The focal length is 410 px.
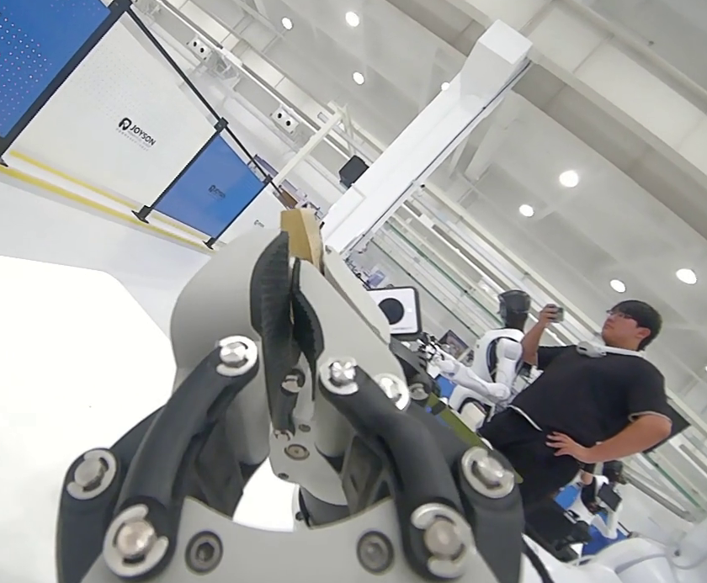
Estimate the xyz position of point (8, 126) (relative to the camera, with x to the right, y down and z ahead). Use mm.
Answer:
(-1877, -900, 1889)

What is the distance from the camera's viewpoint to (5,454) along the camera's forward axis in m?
0.278

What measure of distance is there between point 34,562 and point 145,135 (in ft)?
10.384

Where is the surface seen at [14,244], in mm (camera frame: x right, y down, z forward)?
(-1473, -200, 1552)

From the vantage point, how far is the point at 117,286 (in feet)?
2.073

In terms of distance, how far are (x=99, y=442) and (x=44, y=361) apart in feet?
0.343

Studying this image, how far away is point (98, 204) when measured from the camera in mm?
2687

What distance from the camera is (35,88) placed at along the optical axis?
6.116 feet

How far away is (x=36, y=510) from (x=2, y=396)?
106 millimetres

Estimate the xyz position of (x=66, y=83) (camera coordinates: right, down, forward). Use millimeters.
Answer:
(-1627, -1187, 2013)

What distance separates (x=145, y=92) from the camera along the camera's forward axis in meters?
2.490

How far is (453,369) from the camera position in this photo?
250.9 cm

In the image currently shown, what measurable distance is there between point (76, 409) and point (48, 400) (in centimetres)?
2.9

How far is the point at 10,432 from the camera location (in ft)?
0.965

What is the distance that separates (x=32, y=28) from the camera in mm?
1642

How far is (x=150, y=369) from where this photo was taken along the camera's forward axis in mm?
534

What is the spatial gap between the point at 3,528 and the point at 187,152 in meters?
3.551
